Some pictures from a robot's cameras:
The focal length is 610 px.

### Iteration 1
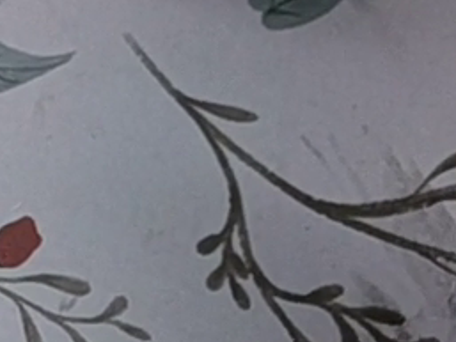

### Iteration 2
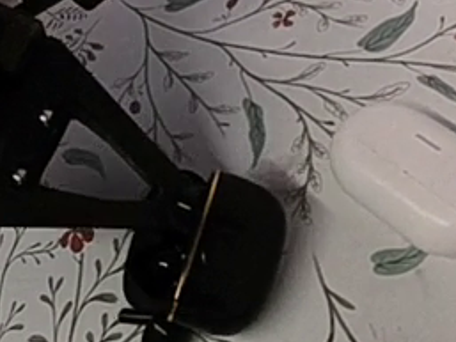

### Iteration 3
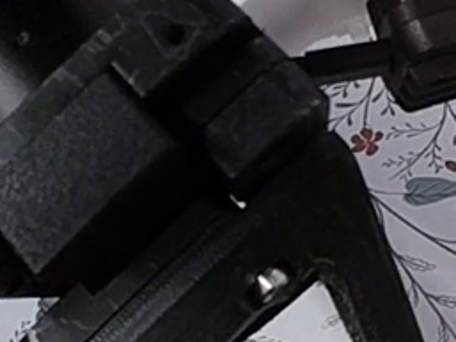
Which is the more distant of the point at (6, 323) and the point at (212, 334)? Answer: the point at (6, 323)
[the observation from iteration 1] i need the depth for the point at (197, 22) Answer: 9.6 cm
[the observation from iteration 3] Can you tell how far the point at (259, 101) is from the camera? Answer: 8.5 cm
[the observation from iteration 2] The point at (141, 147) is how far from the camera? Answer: 20.8 cm
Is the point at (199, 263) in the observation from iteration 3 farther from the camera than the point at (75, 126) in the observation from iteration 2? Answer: no
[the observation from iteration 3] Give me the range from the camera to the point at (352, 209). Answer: 9.9 cm
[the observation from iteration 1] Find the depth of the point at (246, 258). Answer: 9.6 cm
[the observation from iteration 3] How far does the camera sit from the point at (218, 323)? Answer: 9.7 cm
